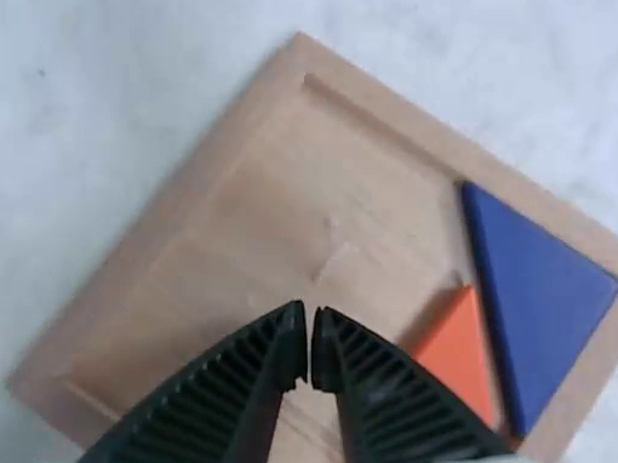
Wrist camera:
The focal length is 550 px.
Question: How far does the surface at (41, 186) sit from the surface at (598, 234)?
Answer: 153 millimeters

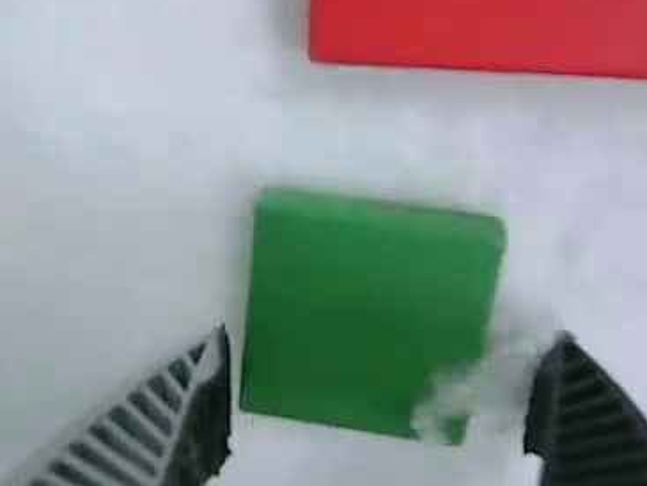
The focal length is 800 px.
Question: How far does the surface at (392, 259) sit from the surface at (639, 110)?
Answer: 38 millimeters

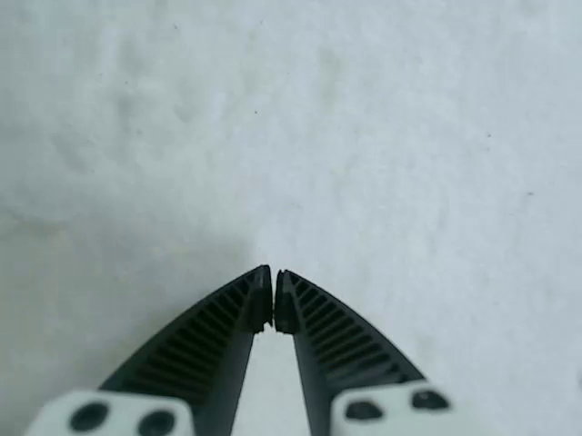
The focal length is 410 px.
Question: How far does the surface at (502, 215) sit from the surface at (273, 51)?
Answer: 125 millimeters

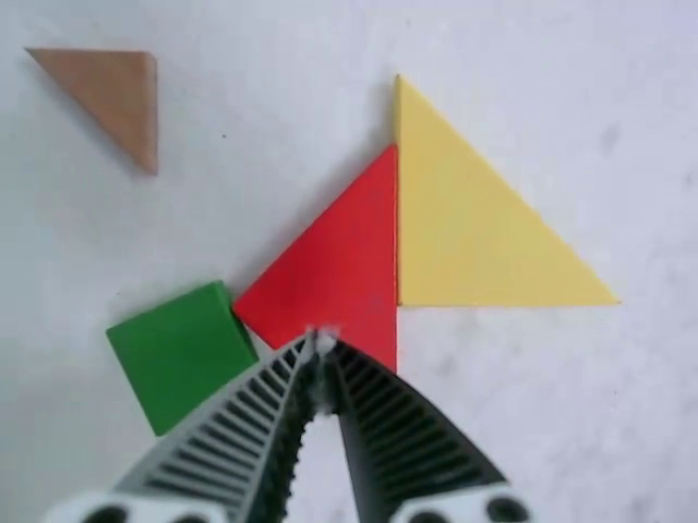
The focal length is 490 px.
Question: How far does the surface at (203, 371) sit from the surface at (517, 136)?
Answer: 110 millimeters

